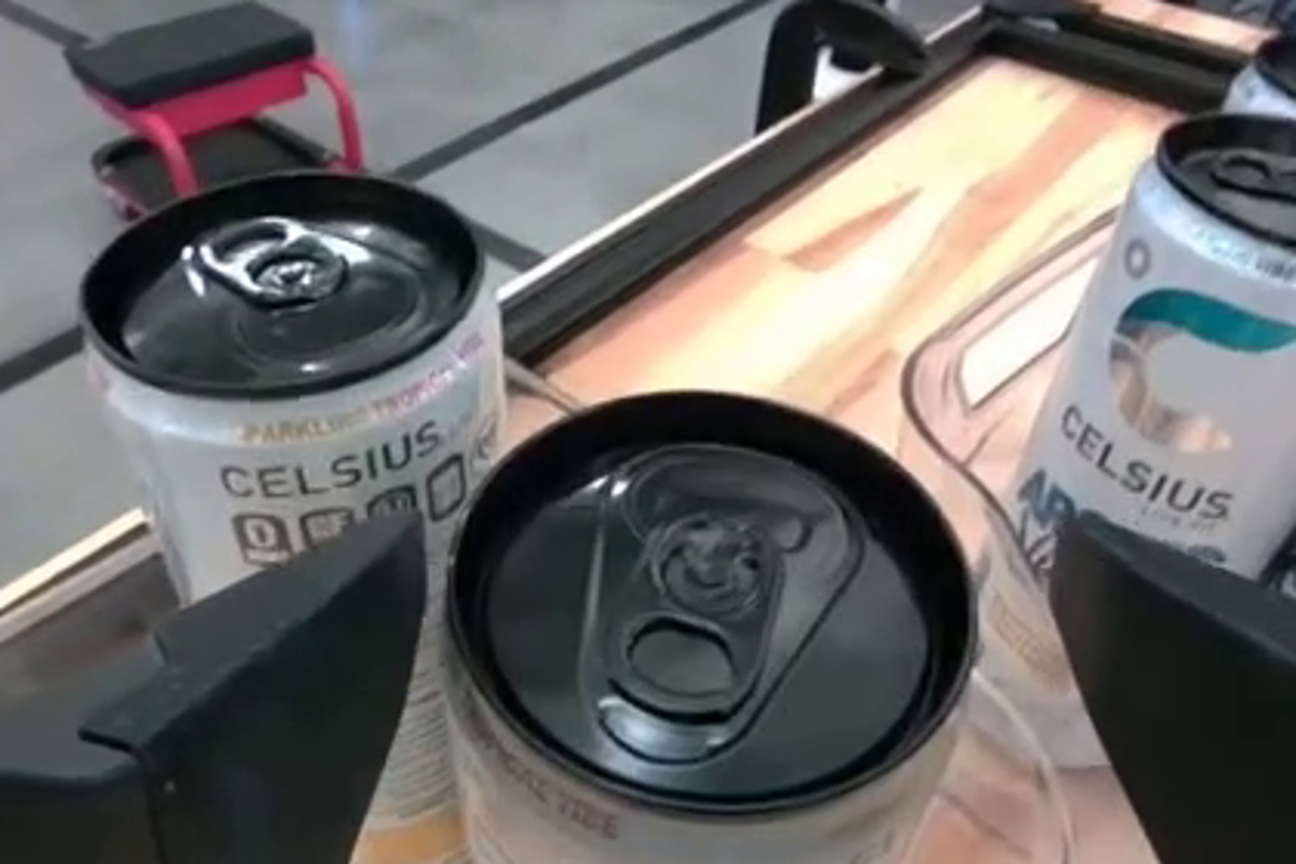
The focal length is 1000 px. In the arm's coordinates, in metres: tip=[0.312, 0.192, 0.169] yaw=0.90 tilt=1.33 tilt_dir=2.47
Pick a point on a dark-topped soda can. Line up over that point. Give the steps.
Dark-topped soda can: at (702, 597)
Where the gripper would land: (746, 566)
Error right in the picture ≈ -0.004 m
Error up in the picture ≈ -0.006 m
Picture right, in the arm's axes = (cos(yaw), sin(yaw)) = (cos(0.90), sin(0.90)) = (0.622, 0.783)
Picture up, in the arm's axes = (-sin(yaw), cos(yaw)) = (-0.783, 0.622)
Move = error right × picture right + error up × picture up = -0.004 × (0.622, 0.783) + (-0.006) × (-0.783, 0.622) = (0.002, -0.007) m
Target = tip + move = (0.312, 0.192) + (0.002, -0.007) = (0.314, 0.185) m
Length of the move = √(0.002² + (-0.007)²) = 0.007 m
Lined up already (within 0.02 m)? 0.007 < 0.02, so yes
